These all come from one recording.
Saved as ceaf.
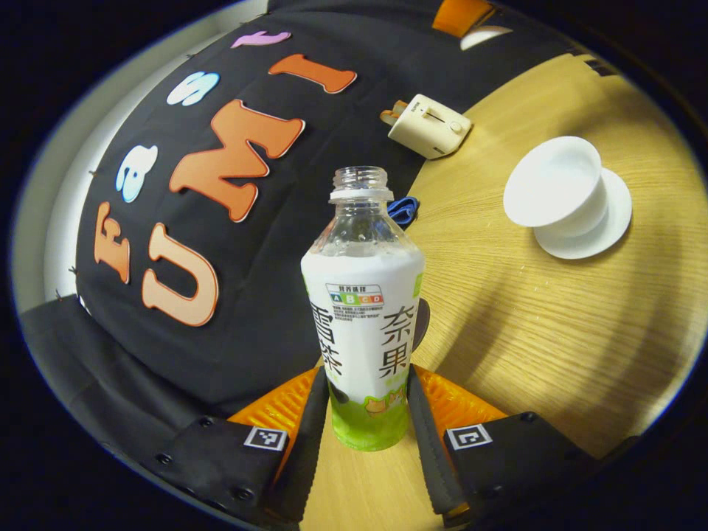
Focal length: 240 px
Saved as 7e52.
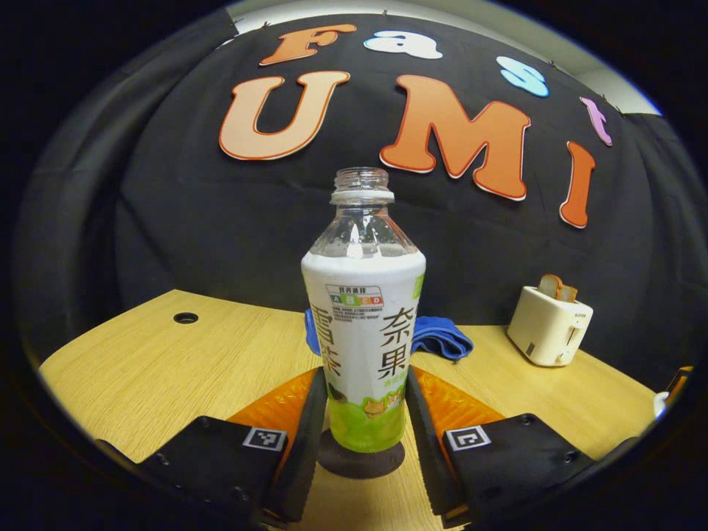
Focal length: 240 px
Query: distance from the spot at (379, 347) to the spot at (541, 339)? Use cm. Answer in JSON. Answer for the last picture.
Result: {"value_cm": 49.4}
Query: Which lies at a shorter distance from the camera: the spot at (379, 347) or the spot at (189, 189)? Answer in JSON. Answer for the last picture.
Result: {"value": "spot at (379, 347)"}
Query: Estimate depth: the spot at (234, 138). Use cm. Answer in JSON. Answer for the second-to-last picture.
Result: {"value_cm": 48.1}
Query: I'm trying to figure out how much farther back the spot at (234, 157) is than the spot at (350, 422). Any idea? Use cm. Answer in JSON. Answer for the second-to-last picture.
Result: {"value_cm": 37.9}
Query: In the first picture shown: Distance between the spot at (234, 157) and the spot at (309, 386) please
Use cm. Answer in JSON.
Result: {"value_cm": 61.9}
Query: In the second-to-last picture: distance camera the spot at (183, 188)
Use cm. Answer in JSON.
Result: {"value_cm": 49.7}
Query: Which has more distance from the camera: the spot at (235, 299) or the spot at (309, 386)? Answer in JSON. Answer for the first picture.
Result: {"value": "spot at (235, 299)"}
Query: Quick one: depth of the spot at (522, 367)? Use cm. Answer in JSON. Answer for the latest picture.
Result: {"value_cm": 35.9}
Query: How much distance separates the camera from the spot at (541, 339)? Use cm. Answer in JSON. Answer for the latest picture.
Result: {"value_cm": 36.5}
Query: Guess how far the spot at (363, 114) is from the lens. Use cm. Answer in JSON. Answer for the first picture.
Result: {"value_cm": 54.1}
